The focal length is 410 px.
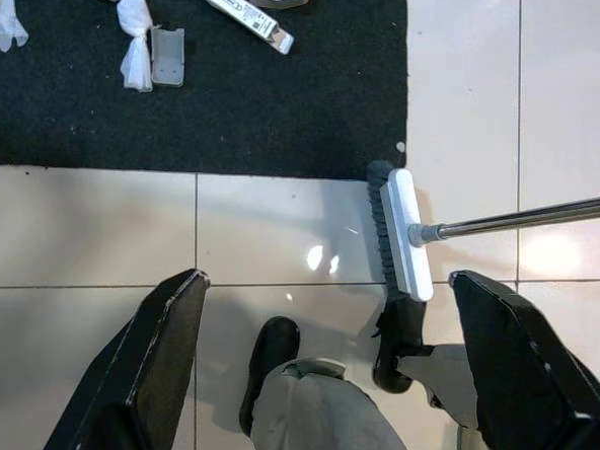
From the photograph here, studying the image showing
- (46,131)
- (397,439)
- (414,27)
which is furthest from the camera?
(414,27)

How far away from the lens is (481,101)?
0.751 m

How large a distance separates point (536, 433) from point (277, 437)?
11.64 inches

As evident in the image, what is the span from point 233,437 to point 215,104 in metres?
0.542

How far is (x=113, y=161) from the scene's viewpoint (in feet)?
2.077

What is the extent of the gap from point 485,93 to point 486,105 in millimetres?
22

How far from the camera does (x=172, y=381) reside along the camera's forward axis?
84 mm

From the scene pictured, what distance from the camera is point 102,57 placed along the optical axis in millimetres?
626

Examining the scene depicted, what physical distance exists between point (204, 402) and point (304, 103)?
1.698ft

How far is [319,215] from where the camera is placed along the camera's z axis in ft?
2.285

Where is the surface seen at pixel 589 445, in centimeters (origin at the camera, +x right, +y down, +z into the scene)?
(4.8, 3.7, 6.7)

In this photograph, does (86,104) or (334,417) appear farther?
(86,104)

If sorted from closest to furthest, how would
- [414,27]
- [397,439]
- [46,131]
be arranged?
[397,439]
[46,131]
[414,27]

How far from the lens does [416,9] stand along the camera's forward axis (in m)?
0.724

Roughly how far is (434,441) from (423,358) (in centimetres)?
26.0

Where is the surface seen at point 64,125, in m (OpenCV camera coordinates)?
(-0.356, -0.151, 0.620)

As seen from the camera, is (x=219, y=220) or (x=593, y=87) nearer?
(x=219, y=220)

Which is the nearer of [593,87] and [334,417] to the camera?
[334,417]

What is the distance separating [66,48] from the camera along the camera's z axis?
61.7cm

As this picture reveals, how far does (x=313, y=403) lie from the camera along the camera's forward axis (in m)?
0.291

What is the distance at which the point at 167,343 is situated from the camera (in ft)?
0.268

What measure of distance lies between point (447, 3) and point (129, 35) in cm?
54.8

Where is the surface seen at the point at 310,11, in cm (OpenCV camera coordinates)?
(1.7, -35.4, 68.5)
